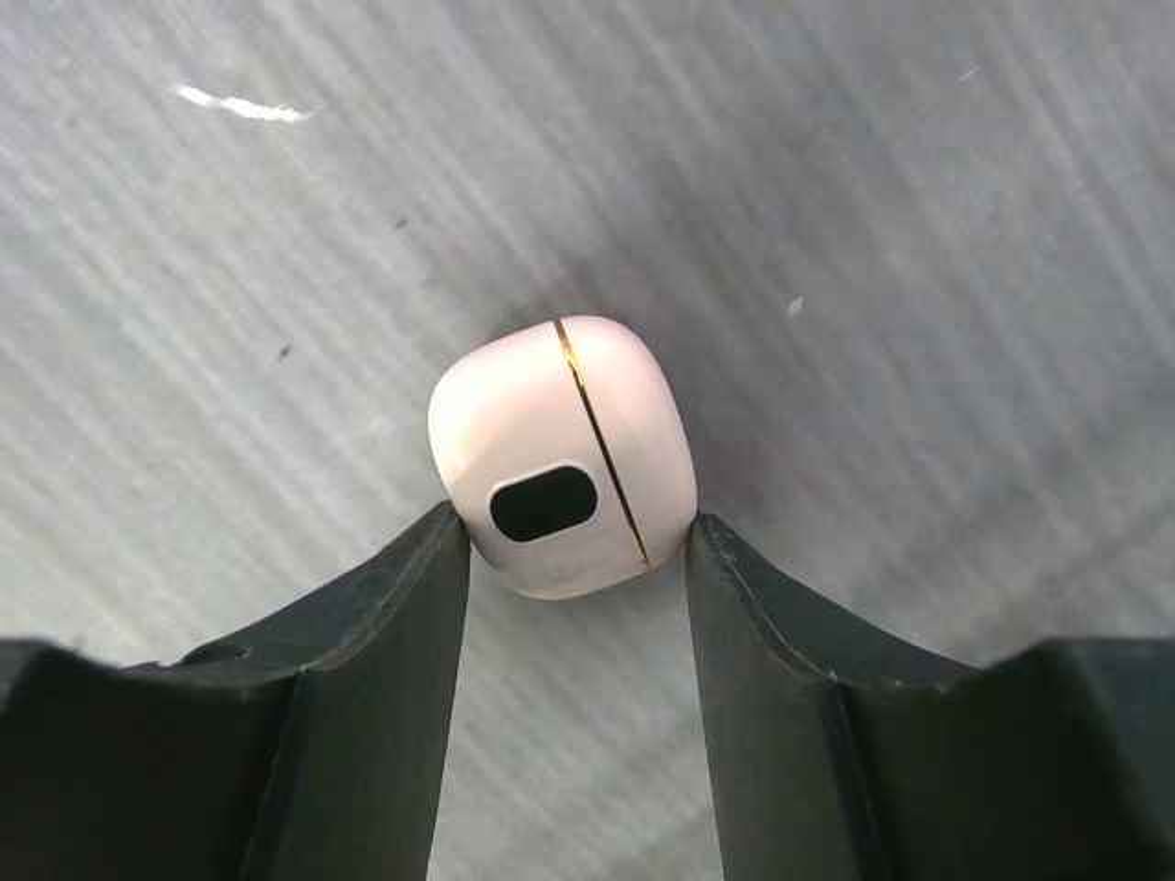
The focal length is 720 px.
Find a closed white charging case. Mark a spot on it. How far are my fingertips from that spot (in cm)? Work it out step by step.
Where the fingertips would meet: at (576, 526), depth ≈ 14.9 cm
Closed white charging case: at (562, 457), depth ≈ 12.5 cm
Ahead = object depth − fingertip depth = 12.5 − 14.9 = -2.4 cm
Right of the fingertips ≈ -0.2 cm
Down from the fingertips ≈ -1.5 cm
Total distance = √(ahead² + right² + down²) = √((-2.4)² + (-0.2)² + (-1.5)²) = 2.8 cm
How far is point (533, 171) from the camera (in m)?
0.134
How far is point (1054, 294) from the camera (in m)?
0.138
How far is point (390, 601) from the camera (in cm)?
9.2
